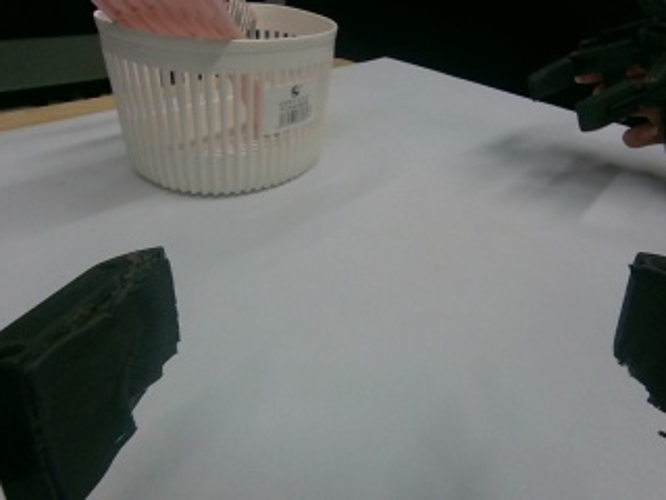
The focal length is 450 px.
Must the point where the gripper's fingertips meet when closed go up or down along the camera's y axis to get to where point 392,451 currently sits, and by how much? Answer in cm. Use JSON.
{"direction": "down", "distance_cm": 6.9}

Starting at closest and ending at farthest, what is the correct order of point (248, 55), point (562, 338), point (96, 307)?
point (96, 307)
point (562, 338)
point (248, 55)

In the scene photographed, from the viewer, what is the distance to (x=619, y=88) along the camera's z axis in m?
0.309

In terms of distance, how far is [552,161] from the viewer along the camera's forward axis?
16.63 inches

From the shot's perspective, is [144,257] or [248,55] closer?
[144,257]

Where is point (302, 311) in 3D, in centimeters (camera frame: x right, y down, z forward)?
(-1.5, 3.1, 22.8)

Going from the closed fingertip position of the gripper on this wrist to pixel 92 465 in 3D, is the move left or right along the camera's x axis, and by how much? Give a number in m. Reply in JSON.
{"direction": "left", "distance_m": 0.048}

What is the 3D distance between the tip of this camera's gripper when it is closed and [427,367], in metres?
0.108

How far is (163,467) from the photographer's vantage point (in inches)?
6.28

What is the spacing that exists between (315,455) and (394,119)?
1.255 feet

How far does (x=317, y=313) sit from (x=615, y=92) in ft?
0.857

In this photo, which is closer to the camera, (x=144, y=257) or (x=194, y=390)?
(x=144, y=257)

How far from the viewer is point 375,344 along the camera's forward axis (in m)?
0.214

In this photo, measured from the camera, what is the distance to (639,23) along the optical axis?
1.178 feet

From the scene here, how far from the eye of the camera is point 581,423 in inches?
7.34

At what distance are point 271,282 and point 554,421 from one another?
0.150 metres

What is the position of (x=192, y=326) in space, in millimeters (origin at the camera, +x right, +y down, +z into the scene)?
(-66, 36, 215)

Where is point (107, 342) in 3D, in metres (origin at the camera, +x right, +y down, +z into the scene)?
(-0.032, 0.013, 0.066)

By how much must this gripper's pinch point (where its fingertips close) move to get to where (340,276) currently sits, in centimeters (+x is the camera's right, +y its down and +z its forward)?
(-1.0, 0.7, 14.1)

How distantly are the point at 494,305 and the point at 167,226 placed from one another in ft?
0.649

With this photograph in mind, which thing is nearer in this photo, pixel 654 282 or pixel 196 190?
pixel 654 282

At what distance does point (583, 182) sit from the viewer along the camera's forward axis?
0.390 metres

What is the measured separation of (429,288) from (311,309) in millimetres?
70

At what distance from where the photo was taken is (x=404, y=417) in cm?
18.3

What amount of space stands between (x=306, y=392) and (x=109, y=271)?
13.0cm

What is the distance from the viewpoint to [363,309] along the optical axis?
0.233 meters

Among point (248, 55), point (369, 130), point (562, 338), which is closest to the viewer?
point (562, 338)
